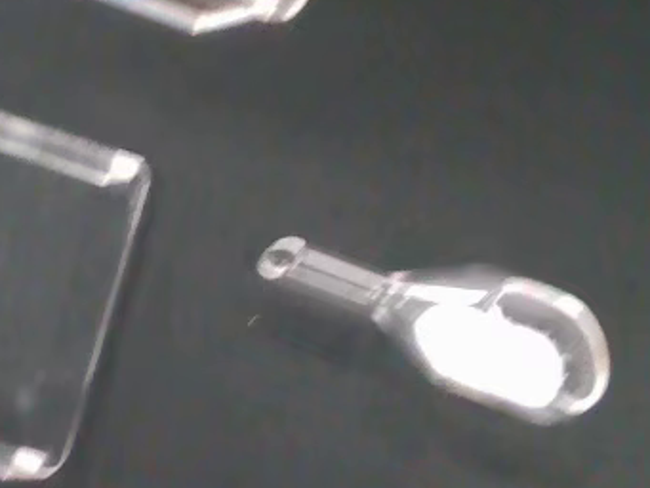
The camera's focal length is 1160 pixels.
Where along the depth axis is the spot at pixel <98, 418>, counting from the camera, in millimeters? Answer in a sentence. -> From where the picture was taken, the spot at pixel <98, 418> is about 309 millimeters away.
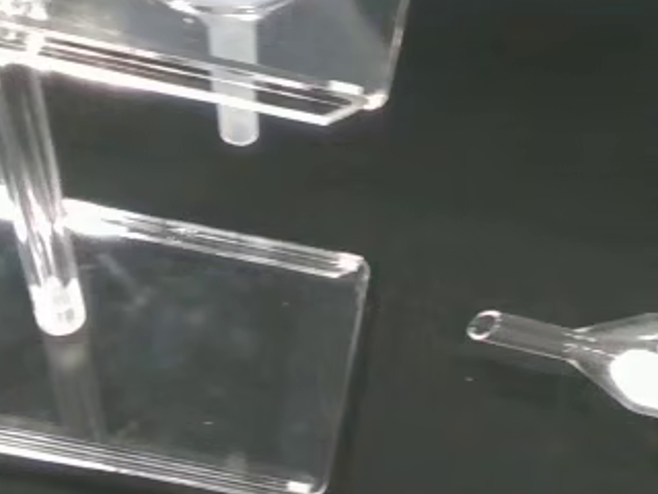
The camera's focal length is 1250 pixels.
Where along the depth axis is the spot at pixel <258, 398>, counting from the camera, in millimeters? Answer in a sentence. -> From where the picture was taken, the spot at pixel <258, 398> is about 423 millimeters away.
